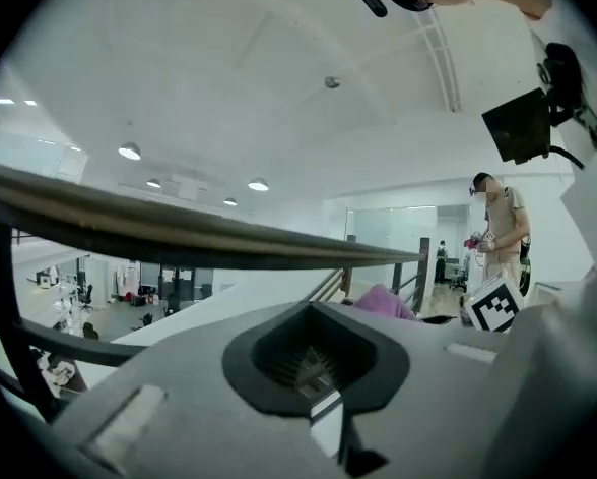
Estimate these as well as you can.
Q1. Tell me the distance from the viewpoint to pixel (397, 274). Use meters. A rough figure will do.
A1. I'd estimate 0.83m.

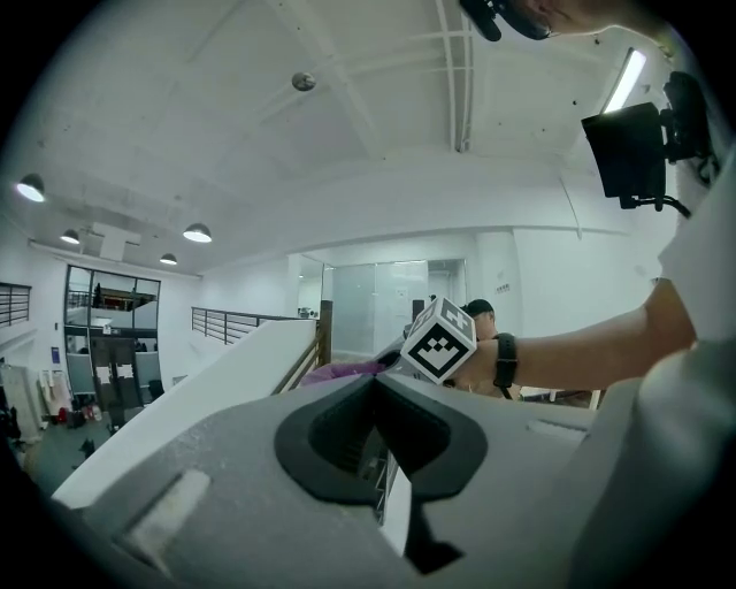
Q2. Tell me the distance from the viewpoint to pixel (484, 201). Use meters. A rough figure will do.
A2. I'd estimate 1.80m.

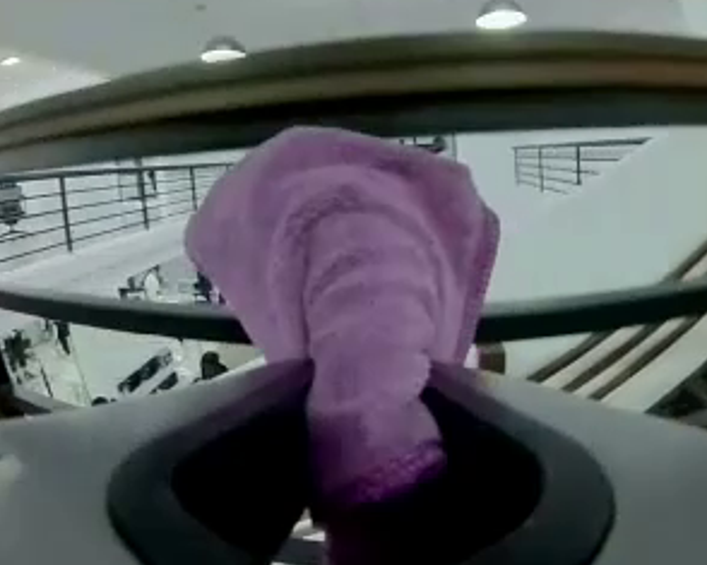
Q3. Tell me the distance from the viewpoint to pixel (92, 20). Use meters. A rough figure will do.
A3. I'd estimate 2.80m.

